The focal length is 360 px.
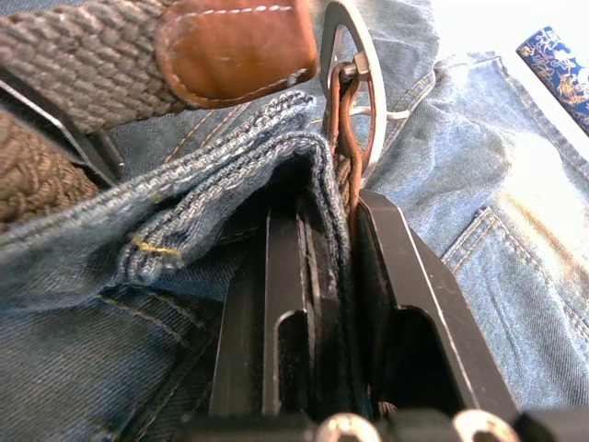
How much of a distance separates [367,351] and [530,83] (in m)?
0.445

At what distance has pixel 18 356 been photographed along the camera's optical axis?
80mm

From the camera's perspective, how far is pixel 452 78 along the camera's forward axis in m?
0.278

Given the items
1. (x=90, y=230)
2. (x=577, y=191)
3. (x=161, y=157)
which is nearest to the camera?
(x=90, y=230)

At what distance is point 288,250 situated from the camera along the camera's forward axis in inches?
2.58

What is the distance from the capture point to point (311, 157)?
0.072 metres

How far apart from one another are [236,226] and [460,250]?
0.519 feet

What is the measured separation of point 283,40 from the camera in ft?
0.261

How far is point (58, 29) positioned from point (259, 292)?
6.8 centimetres

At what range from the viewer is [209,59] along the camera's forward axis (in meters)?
0.080

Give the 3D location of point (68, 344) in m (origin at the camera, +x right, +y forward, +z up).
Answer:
(-0.054, 0.085, -0.032)

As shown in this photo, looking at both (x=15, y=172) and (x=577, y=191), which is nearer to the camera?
(x=15, y=172)

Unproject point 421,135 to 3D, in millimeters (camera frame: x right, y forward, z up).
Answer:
(74, 211, 45)

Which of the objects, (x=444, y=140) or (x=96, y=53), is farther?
(x=444, y=140)

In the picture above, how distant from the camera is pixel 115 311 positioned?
9.2cm

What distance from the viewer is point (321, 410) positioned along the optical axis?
0.203 feet
